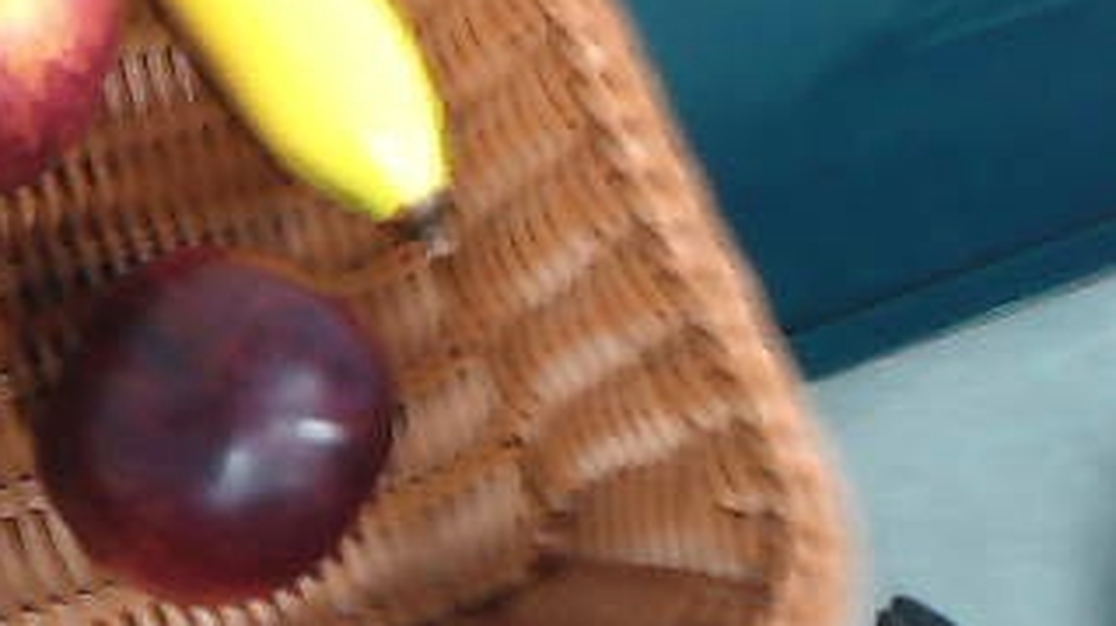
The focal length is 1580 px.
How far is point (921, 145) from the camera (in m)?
0.373
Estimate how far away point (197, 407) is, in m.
0.249
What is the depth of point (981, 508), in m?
0.350
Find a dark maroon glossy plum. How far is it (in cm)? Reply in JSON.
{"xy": [218, 428], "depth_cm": 24.9}
